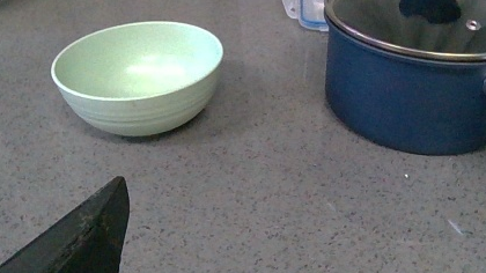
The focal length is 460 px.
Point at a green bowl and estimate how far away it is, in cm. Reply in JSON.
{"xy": [135, 80], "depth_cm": 42.3}
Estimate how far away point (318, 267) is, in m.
0.265
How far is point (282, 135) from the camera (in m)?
0.374
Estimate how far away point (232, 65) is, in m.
0.475
